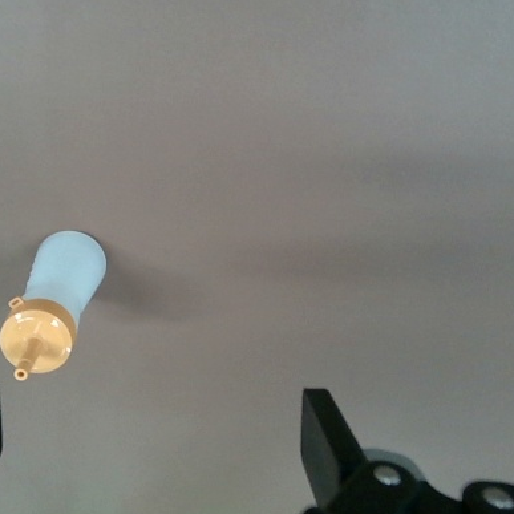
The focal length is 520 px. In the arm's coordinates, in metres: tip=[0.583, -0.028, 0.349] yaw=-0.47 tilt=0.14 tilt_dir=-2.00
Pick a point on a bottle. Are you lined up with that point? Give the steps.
Bottle: at (56, 296)
Going straight down, the gripper lands at: (172, 181)
Offset right in the picture ≈ -0.088 m
Offset up in the picture ≈ -0.065 m
Picture right, in the arm's axes = (cos(yaw), sin(yaw)) = (cos(-0.47), sin(-0.47)) = (0.892, -0.453)
Picture up, in the arm's axes = (-sin(yaw), cos(yaw)) = (0.453, 0.892)
Move = offset right × picture right + offset up × picture up = -0.088 × (0.892, -0.453) + (-0.065) × (0.453, 0.892) = (-0.108, -0.018) m
Goal = tip + move = (0.583, -0.028) + (-0.108, -0.018) = (0.475, -0.046) m
Length of the move = √((-0.108)² + (-0.018)²) = 0.109 m
Lined up (within 0.02 m)? 0.109 ≥ 0.02, so no
